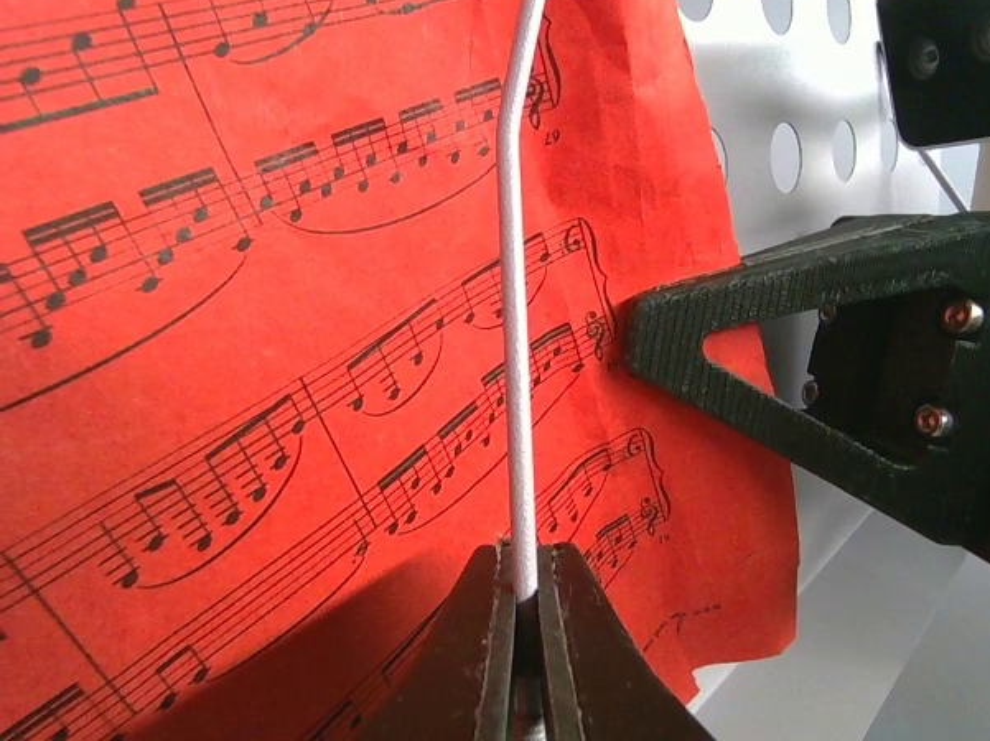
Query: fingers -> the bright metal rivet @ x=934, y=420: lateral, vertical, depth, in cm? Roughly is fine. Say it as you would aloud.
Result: right by eight centimetres, up by one centimetre, forward by three centimetres
